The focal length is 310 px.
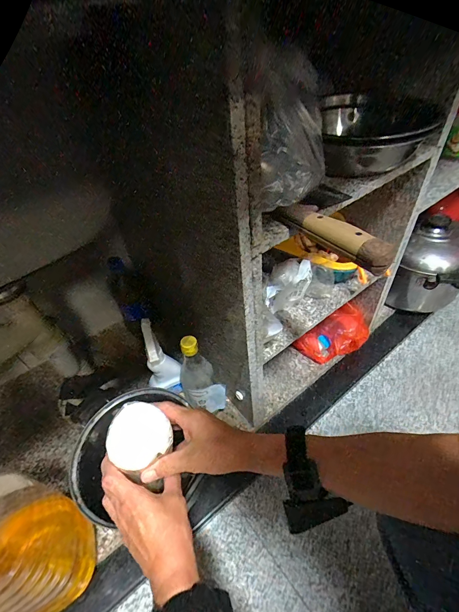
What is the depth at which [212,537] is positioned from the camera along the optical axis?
1.960 feet

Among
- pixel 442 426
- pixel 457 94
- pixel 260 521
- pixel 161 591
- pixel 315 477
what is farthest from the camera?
pixel 442 426

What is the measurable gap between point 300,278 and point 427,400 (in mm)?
521

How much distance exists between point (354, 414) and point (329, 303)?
1.066ft

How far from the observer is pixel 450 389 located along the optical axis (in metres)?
0.77

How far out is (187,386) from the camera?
59.4cm

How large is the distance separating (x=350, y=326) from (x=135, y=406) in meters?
0.55

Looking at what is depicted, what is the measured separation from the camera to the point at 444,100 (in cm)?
49.3

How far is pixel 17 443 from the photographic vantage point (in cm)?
68.6

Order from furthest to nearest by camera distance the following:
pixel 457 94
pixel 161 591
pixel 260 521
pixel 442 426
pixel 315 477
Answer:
pixel 442 426 > pixel 260 521 > pixel 457 94 > pixel 315 477 > pixel 161 591

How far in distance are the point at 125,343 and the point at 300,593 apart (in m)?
0.62

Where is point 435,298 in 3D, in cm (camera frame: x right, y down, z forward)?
(54.2, -1.9, 81.6)

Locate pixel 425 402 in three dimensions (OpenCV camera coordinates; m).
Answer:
(0.478, 0.235, 0.755)

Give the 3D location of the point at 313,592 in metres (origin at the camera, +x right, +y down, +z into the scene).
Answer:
(0.147, 0.498, 0.538)

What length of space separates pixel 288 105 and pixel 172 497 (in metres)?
0.45

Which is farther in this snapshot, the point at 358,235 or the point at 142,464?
the point at 142,464

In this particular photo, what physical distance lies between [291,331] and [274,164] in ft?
0.96

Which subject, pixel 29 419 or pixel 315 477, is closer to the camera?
pixel 315 477

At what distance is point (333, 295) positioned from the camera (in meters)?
0.60

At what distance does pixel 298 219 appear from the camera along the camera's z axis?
351mm

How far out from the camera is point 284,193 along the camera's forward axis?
37.3 centimetres

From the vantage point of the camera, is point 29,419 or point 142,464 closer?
point 142,464

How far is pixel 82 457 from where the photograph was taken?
561mm
